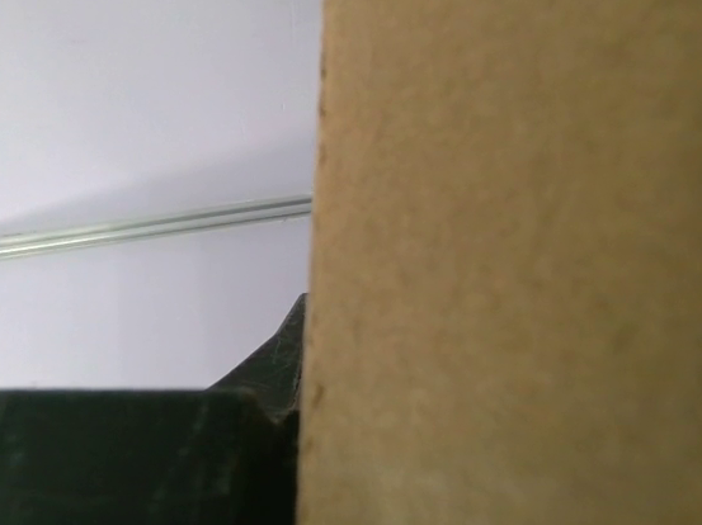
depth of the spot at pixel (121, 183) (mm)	740
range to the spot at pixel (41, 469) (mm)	31
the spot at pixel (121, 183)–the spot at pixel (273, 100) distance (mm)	286
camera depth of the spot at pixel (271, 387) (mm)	83
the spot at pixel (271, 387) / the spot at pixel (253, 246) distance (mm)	788
